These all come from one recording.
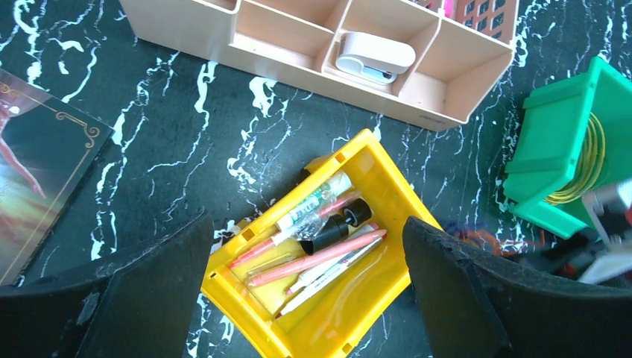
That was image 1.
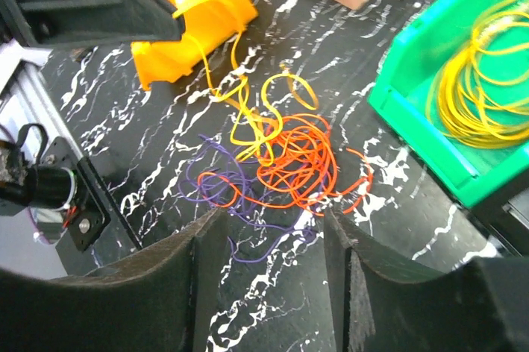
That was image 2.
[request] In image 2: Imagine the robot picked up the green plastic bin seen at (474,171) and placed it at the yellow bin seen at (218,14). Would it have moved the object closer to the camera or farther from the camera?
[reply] farther
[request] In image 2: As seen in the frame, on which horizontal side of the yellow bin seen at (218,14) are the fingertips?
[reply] right
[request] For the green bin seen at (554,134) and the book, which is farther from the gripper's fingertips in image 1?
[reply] green bin
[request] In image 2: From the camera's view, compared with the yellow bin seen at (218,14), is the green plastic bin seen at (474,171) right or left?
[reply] right
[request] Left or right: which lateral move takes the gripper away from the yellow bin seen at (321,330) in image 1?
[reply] left
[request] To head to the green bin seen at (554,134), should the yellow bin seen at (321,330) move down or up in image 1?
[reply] up
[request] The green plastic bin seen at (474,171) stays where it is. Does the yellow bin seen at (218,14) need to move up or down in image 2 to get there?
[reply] down
